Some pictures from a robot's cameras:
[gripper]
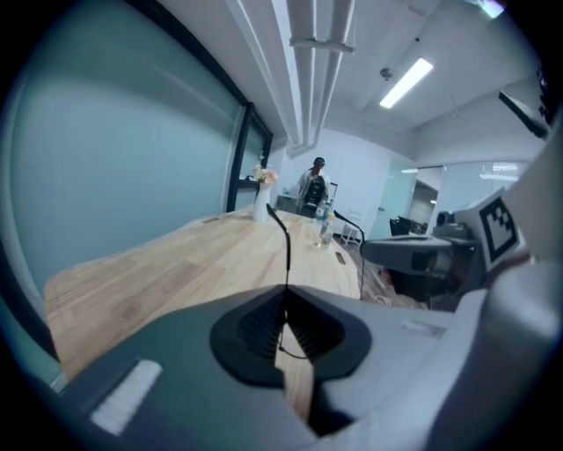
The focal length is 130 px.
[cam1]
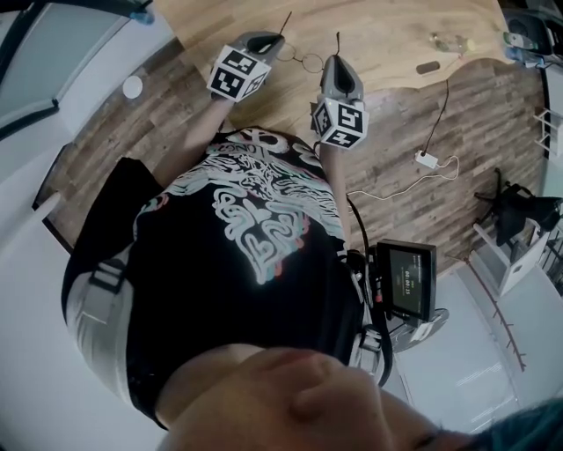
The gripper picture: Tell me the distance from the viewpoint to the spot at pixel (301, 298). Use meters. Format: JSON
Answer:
{"answer_m": 0.09}
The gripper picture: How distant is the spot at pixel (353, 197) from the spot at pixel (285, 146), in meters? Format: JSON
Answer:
{"answer_m": 2.04}
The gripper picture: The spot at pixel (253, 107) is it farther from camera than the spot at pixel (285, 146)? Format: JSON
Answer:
{"answer": false}
